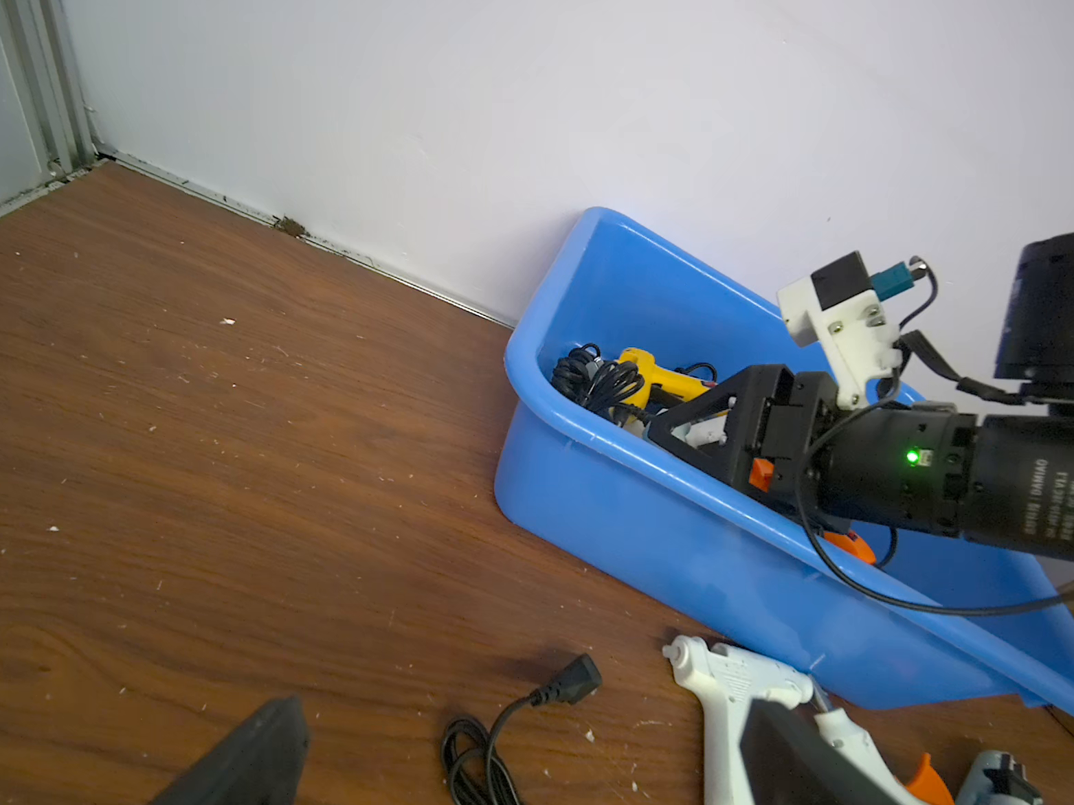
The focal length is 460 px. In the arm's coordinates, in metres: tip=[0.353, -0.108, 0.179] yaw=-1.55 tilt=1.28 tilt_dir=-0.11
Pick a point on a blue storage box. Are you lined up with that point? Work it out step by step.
Blue storage box: at (676, 541)
Spot straight below the gripper: below the image
Offset right in the image: about 0.140 m
Offset up in the image: about 0.123 m
Image right, in the arm's axes = (cos(yaw), sin(yaw)) = (cos(-1.55), sin(-1.55)) = (0.021, -1.000)
Image up, in the arm's axes = (-sin(yaw), cos(yaw)) = (1.000, 0.021)
Move = offset right * image right + offset up * image up = 0.140 * (0.021, -1.000) + 0.123 * (1.000, 0.021) = (0.126, -0.137) m
Target = tip + move = (0.353, -0.108) + (0.126, -0.137) = (0.479, -0.245) m
Length of the move = sqrt(0.126^2 + (-0.137)^2) = 0.186 m
Lined up (within 0.02 m)? 0.186 >= 0.02, so no
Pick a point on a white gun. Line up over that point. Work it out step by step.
White gun: at (733, 699)
Spot straight below the gripper: below the image
Offset right in the image: about 0.203 m
Offset up in the image: about 0.065 m
Image right, in the arm's axes = (cos(yaw), sin(yaw)) = (cos(-1.55), sin(-1.55)) = (0.021, -1.000)
Image up, in the arm's axes = (-sin(yaw), cos(yaw)) = (1.000, 0.021)
Move = offset right * image right + offset up * image up = 0.203 * (0.021, -1.000) + 0.065 * (1.000, 0.021) = (0.069, -0.202) m
Target = tip + move = (0.353, -0.108) + (0.069, -0.202) = (0.422, -0.310) m
Length of the move = sqrt(0.069^2 + (-0.202)^2) = 0.213 m
Lined up before moving (within 0.02 m)? 0.213 >= 0.02, so no
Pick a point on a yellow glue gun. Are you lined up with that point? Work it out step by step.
Yellow glue gun: at (660, 373)
Spot straight below the gripper: below the image
Offset right in the image: about 0.179 m
Offset up in the image: about 0.302 m
Image right, in the arm's axes = (cos(yaw), sin(yaw)) = (cos(-1.55), sin(-1.55)) = (0.021, -1.000)
Image up, in the arm's axes = (-sin(yaw), cos(yaw)) = (1.000, 0.021)
Move = offset right * image right + offset up * image up = 0.179 * (0.021, -1.000) + 0.302 * (1.000, 0.021) = (0.306, -0.173) m
Target = tip + move = (0.353, -0.108) + (0.306, -0.173) = (0.659, -0.281) m
Length of the move = sqrt(0.306^2 + (-0.173)^2) = 0.352 m
Lined up (within 0.02 m)? 0.352 >= 0.02, so no
